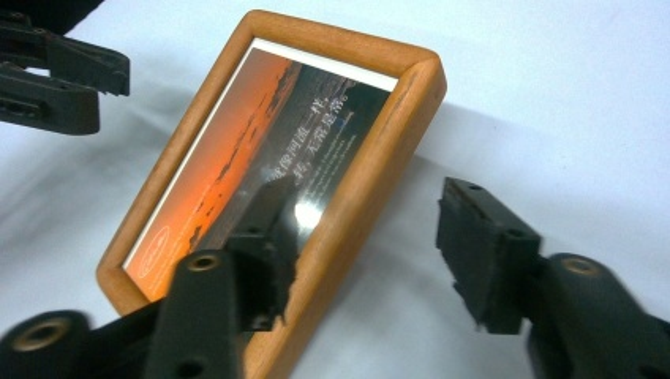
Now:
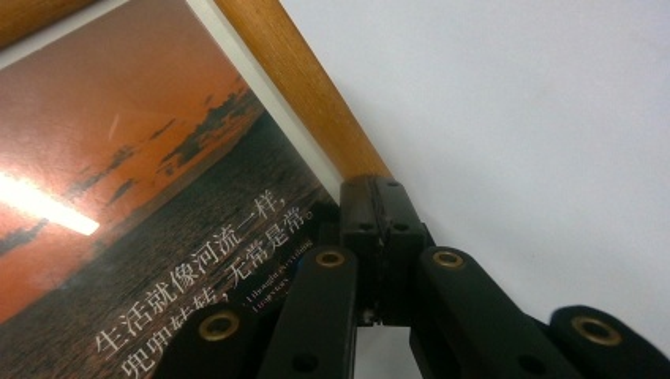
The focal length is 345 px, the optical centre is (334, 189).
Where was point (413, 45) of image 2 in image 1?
[479, 19]
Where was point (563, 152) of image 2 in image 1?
[641, 59]
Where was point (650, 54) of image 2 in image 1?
out of view
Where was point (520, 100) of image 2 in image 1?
[587, 31]
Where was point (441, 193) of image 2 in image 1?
[525, 116]
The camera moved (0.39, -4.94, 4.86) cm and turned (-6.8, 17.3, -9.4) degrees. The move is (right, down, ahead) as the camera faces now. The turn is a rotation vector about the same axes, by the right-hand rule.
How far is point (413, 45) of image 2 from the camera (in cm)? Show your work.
Match in image 1: (479, 19)
Lens distortion: small
Without the rotation = (479, 19) rotated by (6.8, -17.3, 9.4) degrees = (400, 0)
Parallax in y = 0 − 45 = -45 px
Pixels from centre = 0 − 189 = -189 px
Depth = (focal length × move down − pixels from centre × move ahead) / parallax = (345 × (-4.94) − (-189) × 4.86) / (-45) = (-1704.3 − (-918.54)) / (-45) = -785.76 / (-45) = 17.5 cm
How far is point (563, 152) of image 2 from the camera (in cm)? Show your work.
Match in image 1: (641, 59)
Lens distortion: small
Without the rotation = (641, 59) rotated by (6.8, -17.3, 9.4) degrees = (514, 78)
Parallax in y = 78 − 152 = -74 px
Pixels from centre = 78 − 189 = -111 px
Depth = (focal length × move down − pixels from centre × move ahead) / parallax = (345 × (-4.94) − (-111) × 4.86) / (-74) = (-1704.3 − (-539.46)) / (-74) = -1164.84 / (-74) = 15.7 cm
